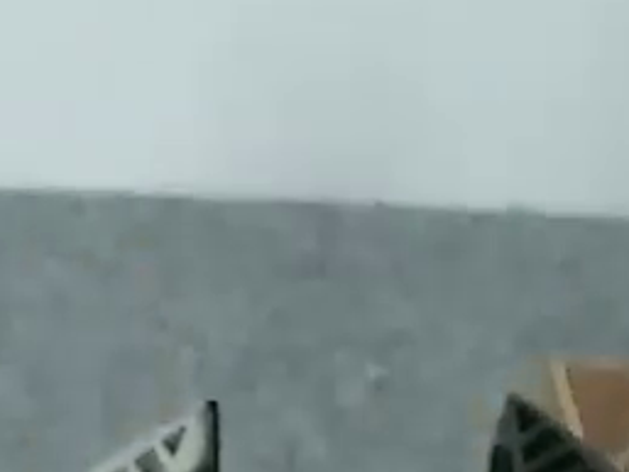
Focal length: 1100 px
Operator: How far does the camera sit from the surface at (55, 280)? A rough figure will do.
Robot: 0.41m
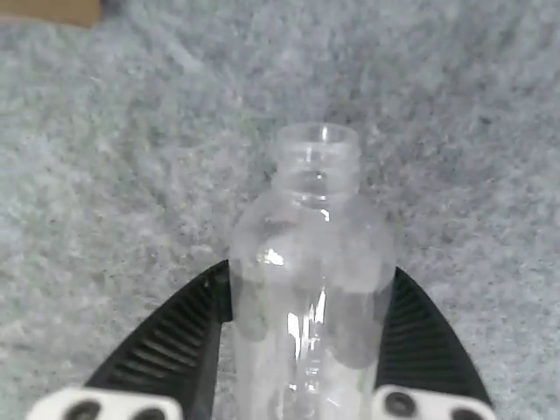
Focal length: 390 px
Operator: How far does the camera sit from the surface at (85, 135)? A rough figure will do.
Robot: 0.12m
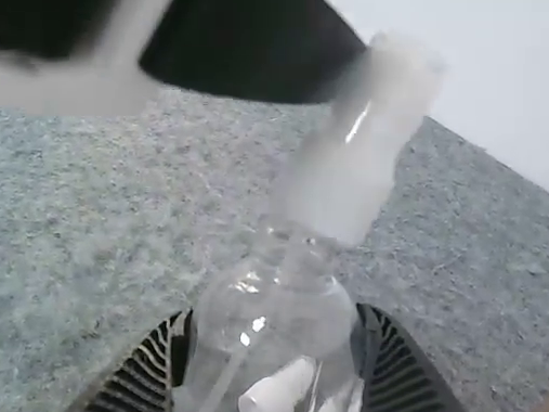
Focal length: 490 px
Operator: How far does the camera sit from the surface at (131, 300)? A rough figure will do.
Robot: 0.24m
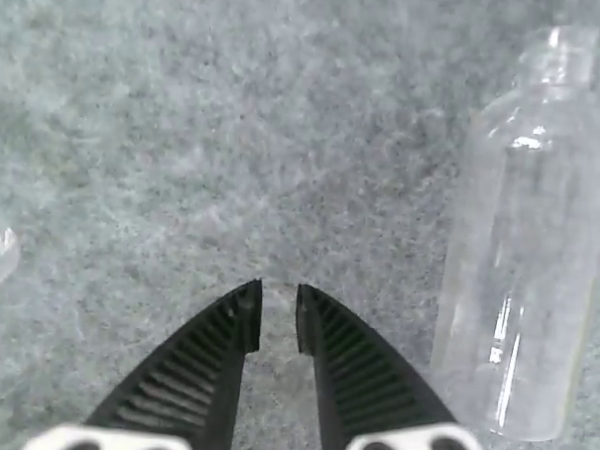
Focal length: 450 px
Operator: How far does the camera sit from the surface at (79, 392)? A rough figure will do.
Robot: 0.15m
